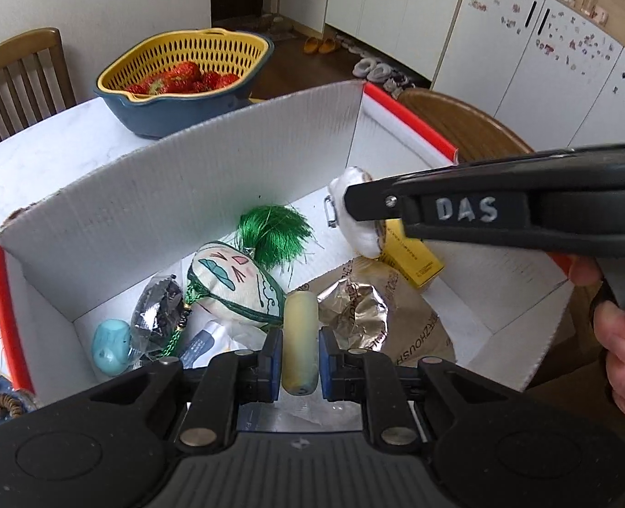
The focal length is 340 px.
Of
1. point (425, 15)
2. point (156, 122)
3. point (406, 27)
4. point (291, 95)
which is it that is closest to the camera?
point (291, 95)

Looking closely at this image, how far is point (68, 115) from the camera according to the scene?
1.164 feet

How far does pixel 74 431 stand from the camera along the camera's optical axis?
50mm

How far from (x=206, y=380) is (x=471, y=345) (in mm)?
226

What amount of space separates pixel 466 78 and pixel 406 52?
1.408 ft

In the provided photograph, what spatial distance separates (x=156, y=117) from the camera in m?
0.28

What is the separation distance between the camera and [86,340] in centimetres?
20.7

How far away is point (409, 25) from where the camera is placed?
62.63 inches

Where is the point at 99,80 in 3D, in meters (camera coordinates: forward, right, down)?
(0.270, -0.218, -0.180)

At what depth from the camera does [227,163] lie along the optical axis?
0.723 feet

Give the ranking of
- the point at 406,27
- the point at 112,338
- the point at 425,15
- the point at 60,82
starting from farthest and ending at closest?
the point at 406,27 → the point at 425,15 → the point at 60,82 → the point at 112,338

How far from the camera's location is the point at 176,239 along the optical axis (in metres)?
0.24

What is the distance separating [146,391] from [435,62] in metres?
2.03

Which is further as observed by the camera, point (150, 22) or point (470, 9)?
point (470, 9)

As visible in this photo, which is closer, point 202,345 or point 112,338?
point 202,345

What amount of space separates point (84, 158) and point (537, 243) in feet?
1.33

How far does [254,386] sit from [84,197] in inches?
5.88

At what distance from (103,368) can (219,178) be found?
151mm

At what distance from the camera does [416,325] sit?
185mm

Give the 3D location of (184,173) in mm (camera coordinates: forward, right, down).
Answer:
(202, -80, -51)

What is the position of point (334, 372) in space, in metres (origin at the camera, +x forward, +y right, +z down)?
(0.098, 0.007, 0.035)

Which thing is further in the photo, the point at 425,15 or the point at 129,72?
the point at 425,15

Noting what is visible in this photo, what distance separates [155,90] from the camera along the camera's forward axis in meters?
0.28
